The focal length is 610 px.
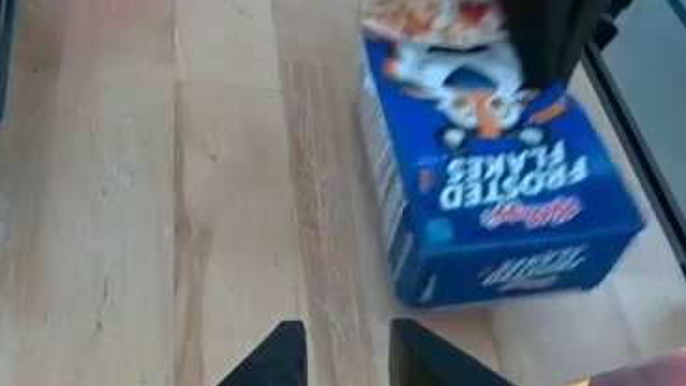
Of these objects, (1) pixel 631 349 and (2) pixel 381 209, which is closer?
(2) pixel 381 209

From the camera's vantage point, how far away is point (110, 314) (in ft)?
0.607

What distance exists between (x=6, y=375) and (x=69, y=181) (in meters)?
0.072

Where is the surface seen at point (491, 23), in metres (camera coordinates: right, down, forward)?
(0.058, -0.067, 0.249)

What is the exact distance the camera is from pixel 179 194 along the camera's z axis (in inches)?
8.68

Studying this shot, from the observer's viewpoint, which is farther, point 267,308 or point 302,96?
point 302,96

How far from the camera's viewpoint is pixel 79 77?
0.237 meters

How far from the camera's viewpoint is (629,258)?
0.281 m

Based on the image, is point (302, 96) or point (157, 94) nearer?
point (157, 94)

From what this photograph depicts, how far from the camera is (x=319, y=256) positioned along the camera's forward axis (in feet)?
0.741

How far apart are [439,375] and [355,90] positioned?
0.717ft

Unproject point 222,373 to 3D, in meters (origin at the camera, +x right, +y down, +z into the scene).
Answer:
(-0.039, 0.058, 0.187)

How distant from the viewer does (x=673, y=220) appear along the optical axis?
1.004 ft

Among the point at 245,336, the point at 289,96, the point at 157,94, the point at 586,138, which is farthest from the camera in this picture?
the point at 289,96

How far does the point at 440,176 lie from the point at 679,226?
0.166 metres

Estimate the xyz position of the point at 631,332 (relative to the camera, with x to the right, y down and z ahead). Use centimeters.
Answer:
(11.8, 5.8, 25.5)

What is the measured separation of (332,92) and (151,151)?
0.092m

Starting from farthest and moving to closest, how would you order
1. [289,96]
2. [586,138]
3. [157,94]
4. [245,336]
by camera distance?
[289,96] → [157,94] → [586,138] → [245,336]

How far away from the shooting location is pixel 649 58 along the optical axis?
2.119 meters

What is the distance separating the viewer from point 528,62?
23.6 cm

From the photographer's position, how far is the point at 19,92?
0.732 feet

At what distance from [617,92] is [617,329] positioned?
158 mm

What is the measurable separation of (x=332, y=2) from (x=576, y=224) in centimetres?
18.4
